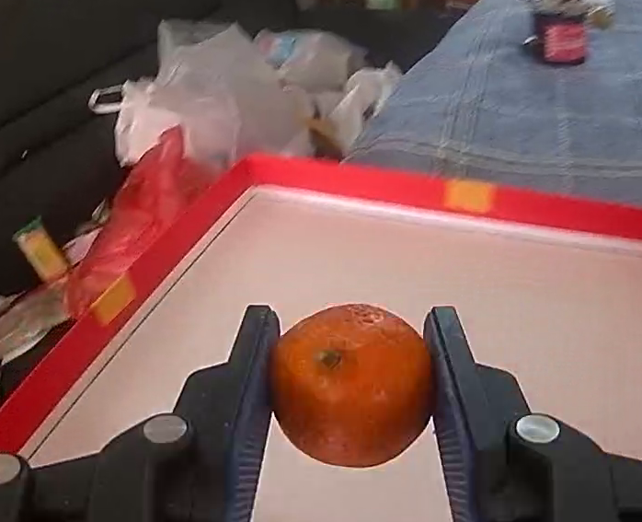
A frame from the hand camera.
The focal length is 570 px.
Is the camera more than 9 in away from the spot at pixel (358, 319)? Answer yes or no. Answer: no
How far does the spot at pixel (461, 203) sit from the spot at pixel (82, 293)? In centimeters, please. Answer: About 51.3 cm.
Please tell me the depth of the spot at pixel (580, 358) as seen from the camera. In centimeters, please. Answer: I'd say 22.8 cm.
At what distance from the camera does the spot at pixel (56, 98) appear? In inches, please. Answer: Roughly 35.6 in from the viewpoint.
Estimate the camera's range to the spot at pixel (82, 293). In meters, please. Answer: It's about 0.652 m away.
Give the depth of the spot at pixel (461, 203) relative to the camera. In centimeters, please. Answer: That's 30.2 cm.
